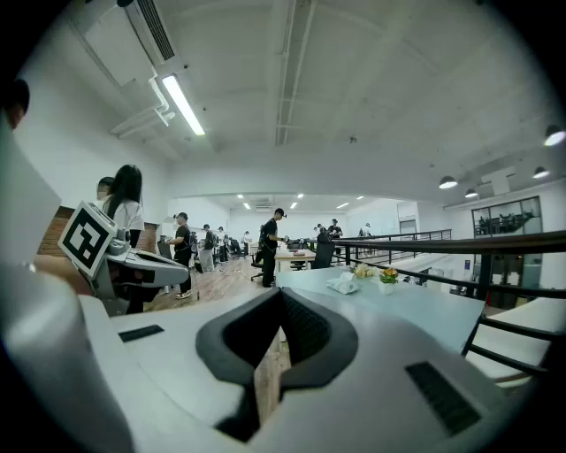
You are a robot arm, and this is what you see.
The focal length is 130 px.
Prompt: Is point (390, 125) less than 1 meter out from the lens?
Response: No

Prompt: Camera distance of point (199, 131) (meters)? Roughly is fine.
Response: About 1.71 meters

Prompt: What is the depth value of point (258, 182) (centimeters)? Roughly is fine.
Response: About 297 centimeters

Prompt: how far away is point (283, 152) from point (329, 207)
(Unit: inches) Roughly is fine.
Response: About 115 inches

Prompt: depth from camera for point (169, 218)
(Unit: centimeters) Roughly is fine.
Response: About 275 centimeters

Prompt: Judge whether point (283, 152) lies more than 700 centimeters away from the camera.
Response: No

